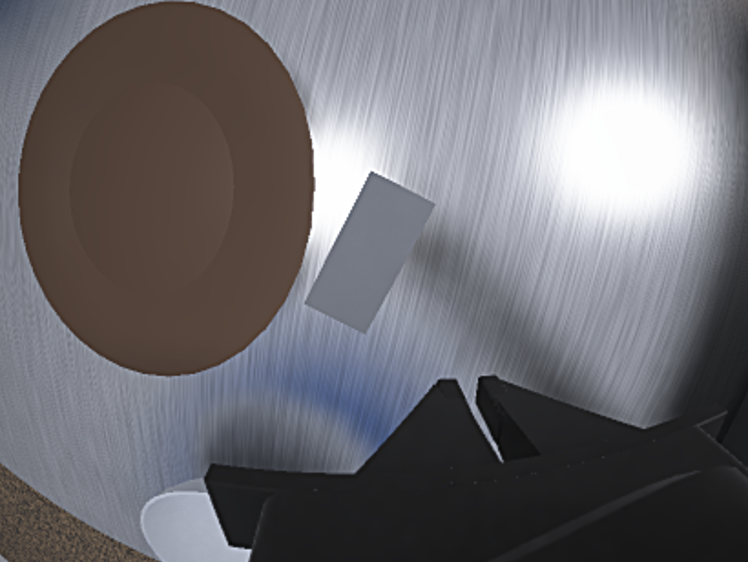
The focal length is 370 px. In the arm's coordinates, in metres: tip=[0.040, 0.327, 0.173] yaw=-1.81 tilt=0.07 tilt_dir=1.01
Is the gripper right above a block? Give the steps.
Block: at (369, 252)
Going straight down, the gripper lands at: (425, 288)
Offset right in the image ≈ -0.035 m
Offset up in the image ≈ 0.029 m
Image right, in the arm's axes = (cos(yaw), sin(yaw)) = (cos(-1.81), sin(-1.81)) = (-0.237, -0.972)
Image up, in the arm's axes = (-sin(yaw), cos(yaw)) = (0.972, -0.237)
Move = offset right * image right + offset up * image up = -0.035 * (-0.237, -0.972) + 0.029 * (0.972, -0.237) = (0.036, 0.027) m
New position = tip + move = (0.040, 0.327) + (0.036, 0.027) = (0.076, 0.354) m
Length of the move = sqrt(0.036^2 + 0.027^2) = 0.045 m
Lined up (within 0.02 m)? 0.045 >= 0.02, so no
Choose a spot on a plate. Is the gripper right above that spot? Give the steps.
Plate: at (168, 188)
Going straight down, the gripper lands at: (425, 288)
Offset right in the image ≈ -0.171 m
Offset up in the image ≈ 0.067 m
Image right, in the arm's axes = (cos(yaw), sin(yaw)) = (cos(-1.81), sin(-1.81)) = (-0.237, -0.972)
Image up, in the arm's axes = (-sin(yaw), cos(yaw)) = (0.972, -0.237)
Move = offset right * image right + offset up * image up = -0.171 * (-0.237, -0.972) + 0.067 * (0.972, -0.237) = (0.106, 0.150) m
New position = tip + move = (0.040, 0.327) + (0.106, 0.150) = (0.146, 0.477) m
Length of the move = sqrt(0.106^2 + 0.150^2) = 0.184 m
Lined up (within 0.02 m)? 0.184 >= 0.02, so no
